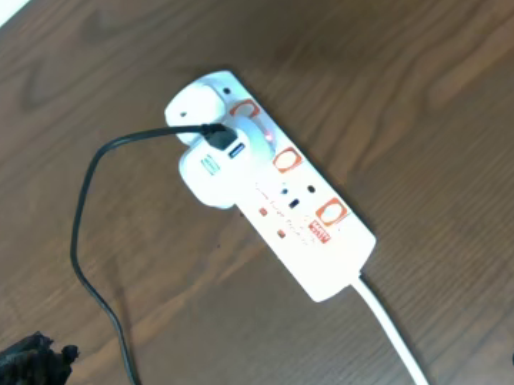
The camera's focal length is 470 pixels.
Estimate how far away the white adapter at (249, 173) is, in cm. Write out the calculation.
Actual span ≈ 20.5 cm
Edge pixels: (179, 94), (347, 284)
Span in the image = sqrt((347 - 179)^2 + (284 - 94)^2) = 254 px
Distance = focal length * actual span / span in the image = 470 * 20.5 / 254 = 37.9 cm
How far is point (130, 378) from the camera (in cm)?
38.8
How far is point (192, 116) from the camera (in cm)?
37.9
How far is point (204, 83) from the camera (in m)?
0.383
